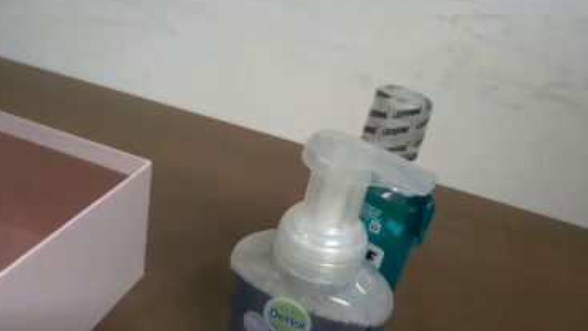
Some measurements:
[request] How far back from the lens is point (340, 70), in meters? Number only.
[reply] 0.601
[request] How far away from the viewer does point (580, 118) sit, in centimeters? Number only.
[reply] 55.9
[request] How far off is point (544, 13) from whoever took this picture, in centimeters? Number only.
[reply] 53.2
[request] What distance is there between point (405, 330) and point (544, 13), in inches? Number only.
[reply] 14.2
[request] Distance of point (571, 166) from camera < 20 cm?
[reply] nope
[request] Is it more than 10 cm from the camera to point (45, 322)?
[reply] yep
